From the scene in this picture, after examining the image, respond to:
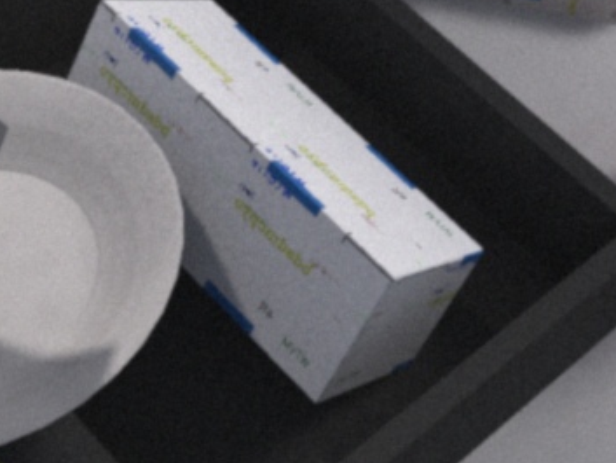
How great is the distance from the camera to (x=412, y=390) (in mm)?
583

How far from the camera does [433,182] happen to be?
2.124 feet

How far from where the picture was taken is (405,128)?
65.6 centimetres

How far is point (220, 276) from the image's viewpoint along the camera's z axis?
0.562 meters

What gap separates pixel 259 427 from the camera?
0.572 m

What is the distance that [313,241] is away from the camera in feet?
1.730
